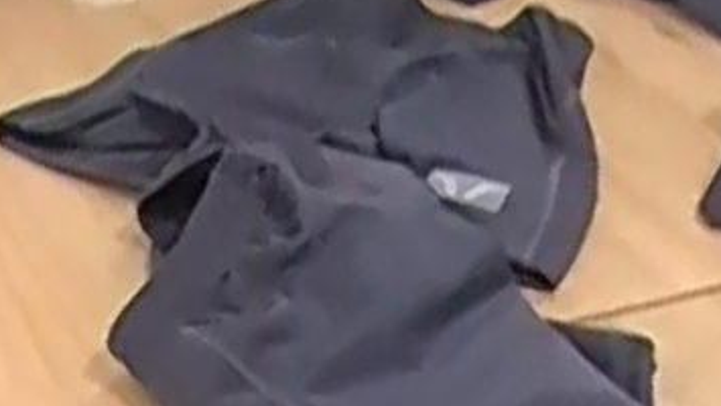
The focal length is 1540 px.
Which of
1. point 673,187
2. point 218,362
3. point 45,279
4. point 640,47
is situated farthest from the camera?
point 640,47

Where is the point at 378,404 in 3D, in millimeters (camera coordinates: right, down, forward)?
(9, 104, 800)

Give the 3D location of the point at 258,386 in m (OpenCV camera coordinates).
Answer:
(-0.053, 0.096, 0.804)

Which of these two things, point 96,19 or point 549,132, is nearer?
point 549,132

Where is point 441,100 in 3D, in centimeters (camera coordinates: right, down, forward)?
(5.8, -7.4, 111.6)

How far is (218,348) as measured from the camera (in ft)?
2.666

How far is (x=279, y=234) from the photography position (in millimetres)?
861

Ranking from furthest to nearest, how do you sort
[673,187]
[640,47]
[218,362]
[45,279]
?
[640,47] > [673,187] > [45,279] > [218,362]

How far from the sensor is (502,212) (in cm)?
99.2

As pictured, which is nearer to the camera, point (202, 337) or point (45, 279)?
point (202, 337)

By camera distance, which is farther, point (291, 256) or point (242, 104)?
point (242, 104)

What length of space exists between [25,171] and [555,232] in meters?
0.361

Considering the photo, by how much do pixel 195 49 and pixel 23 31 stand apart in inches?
6.05

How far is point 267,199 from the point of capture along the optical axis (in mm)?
889

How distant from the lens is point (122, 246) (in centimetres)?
96.3

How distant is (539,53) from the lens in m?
1.155

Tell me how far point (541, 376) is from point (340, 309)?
0.112 meters

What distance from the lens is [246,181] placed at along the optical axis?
35.76 inches

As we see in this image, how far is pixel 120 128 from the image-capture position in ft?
3.530

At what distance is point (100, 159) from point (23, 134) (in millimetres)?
59

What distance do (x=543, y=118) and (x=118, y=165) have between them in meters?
0.299

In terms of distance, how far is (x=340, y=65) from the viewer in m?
1.140

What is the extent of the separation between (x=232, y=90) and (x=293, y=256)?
0.289 m
